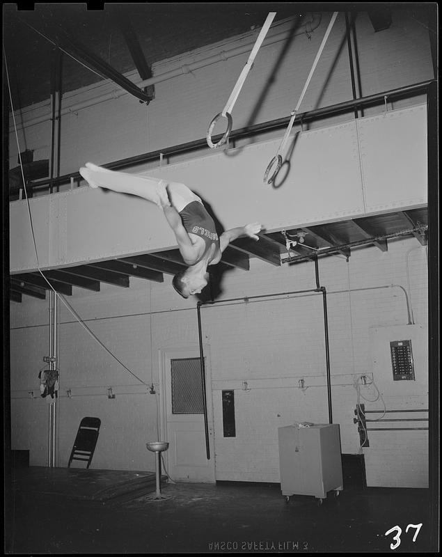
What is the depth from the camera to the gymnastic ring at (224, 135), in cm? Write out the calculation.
Edge pixels: (222, 112), (214, 149)
Actual span across the view ≈ 32.3 cm
Span in the image = √((222 − 214)² + (149 − 112)²) = 38 px
Focal length ≈ 490 px
Depth = focal length × actual span ÷ span in the image = 490 × 32.3 ÷ 38 = 416.5 cm
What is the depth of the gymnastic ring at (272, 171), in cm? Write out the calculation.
Edge pixels: (280, 154), (266, 183)
Actual span across the view ≈ 30.5 cm
Span in the image = √((280 − 266)² + (183 − 154)²) = 32 px
Depth = focal length × actual span ÷ span in the image = 490 × 30.5 ÷ 32 = 467.0 cm
